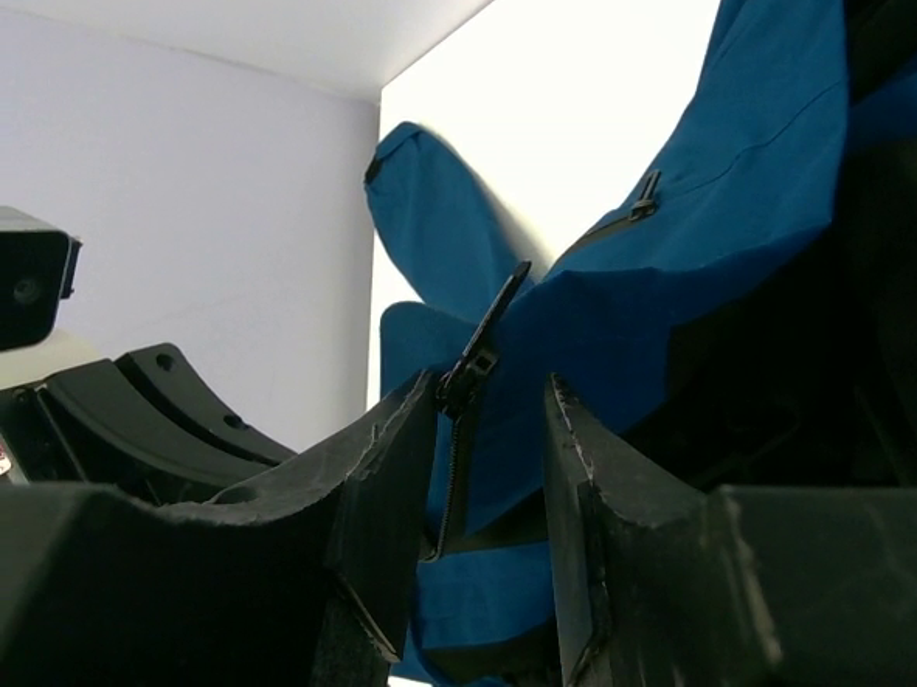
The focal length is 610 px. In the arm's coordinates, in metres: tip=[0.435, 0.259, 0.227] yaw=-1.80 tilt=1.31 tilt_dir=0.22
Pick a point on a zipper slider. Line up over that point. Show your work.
Zipper slider: pixel (646, 205)
Where the gripper would land: (505, 388)
Gap right in the picture ≈ -0.061 m, ignoring height (the point only appears right of the landing spot because of the viewpoint)
Gap up in the picture ≈ 0.089 m
Picture right, in the arm's axes = (cos(yaw), sin(yaw)) = (cos(-1.80), sin(-1.80)) = (-0.227, -0.974)
Picture up, in the arm's axes = (-sin(yaw), cos(yaw)) = (0.974, -0.227)
Move = gap right · picture right + gap up · picture up = -0.061 · (-0.227, -0.974) + 0.089 · (0.974, -0.227) = (0.101, 0.039) m
Target = tip + move = (0.435, 0.259) + (0.101, 0.039) = (0.536, 0.298) m
Distance to move = √(0.101² + 0.039²) = 0.108 m
Lined up to begin with (within 0.02 m)? 0.108 ≥ 0.02, so no
